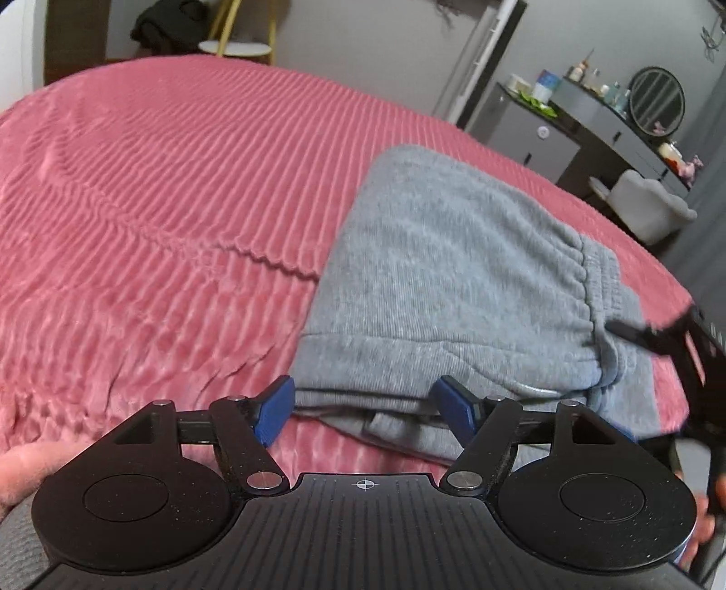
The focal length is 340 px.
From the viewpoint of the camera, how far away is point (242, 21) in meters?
1.40

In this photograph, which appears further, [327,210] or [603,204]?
[603,204]

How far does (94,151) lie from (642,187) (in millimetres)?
1867

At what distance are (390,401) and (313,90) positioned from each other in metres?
0.53

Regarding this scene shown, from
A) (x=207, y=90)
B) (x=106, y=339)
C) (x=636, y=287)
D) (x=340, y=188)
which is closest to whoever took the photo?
(x=106, y=339)

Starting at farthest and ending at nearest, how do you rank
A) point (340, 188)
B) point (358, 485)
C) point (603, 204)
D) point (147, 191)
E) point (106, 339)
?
point (603, 204)
point (340, 188)
point (147, 191)
point (106, 339)
point (358, 485)

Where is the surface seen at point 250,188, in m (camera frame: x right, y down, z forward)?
(-0.100, -0.100, 0.278)

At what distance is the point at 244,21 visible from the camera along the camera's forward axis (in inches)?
54.92

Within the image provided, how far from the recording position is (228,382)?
174 mm

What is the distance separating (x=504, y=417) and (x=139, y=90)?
55.2 centimetres

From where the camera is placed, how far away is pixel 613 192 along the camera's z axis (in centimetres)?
130.2

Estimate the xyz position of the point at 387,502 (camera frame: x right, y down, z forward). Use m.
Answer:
(0.004, 0.038, 0.056)

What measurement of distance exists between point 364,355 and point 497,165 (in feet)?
1.70

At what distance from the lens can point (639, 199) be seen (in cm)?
118.9

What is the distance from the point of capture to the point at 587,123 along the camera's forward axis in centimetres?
122.6

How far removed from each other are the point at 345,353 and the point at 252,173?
21.9 cm

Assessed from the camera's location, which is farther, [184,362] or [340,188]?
[340,188]

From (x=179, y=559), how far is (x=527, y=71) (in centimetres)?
207.6

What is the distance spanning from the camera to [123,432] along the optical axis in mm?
71

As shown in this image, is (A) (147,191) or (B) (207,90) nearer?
(A) (147,191)

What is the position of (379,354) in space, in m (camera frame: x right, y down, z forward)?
(0.007, 0.024, 0.156)

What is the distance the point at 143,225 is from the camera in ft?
0.69

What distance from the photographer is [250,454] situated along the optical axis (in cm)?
7.1
